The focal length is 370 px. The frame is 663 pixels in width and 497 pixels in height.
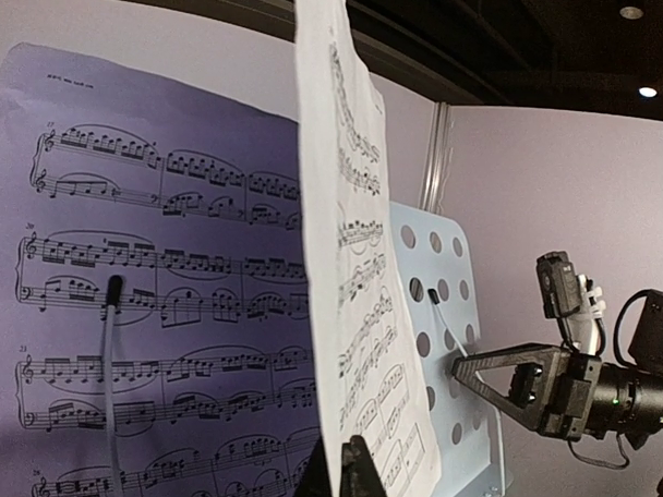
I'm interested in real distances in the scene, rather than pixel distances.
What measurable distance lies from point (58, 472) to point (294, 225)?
17.3cm

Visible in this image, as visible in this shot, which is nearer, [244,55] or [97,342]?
[97,342]

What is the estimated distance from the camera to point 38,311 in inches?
4.27

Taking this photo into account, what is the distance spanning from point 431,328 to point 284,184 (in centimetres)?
16.1

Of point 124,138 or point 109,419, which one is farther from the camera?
point 124,138

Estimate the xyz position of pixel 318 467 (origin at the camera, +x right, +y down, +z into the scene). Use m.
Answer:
(-0.003, 0.049, 0.072)

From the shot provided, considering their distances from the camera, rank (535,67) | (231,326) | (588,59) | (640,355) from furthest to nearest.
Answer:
1. (535,67)
2. (588,59)
3. (640,355)
4. (231,326)

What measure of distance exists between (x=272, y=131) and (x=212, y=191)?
6.1cm

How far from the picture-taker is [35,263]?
0.366ft

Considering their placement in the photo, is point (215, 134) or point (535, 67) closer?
point (215, 134)

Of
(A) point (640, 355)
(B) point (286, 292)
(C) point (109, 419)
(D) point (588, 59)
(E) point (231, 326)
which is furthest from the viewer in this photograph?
(D) point (588, 59)

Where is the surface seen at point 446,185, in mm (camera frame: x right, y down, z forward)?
(289, -159, 886)

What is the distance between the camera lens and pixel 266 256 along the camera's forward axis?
191 millimetres

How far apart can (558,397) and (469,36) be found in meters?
4.26

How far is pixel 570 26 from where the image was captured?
8.598 ft

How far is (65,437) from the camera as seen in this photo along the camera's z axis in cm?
10.2

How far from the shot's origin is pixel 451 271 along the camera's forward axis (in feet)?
1.06

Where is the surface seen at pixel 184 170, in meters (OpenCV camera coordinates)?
(-0.072, -0.039, 0.169)

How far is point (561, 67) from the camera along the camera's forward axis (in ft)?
10.28

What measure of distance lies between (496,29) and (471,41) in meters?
0.33

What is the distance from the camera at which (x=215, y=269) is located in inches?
6.67

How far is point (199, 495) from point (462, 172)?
865 millimetres

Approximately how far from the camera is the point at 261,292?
0.18m
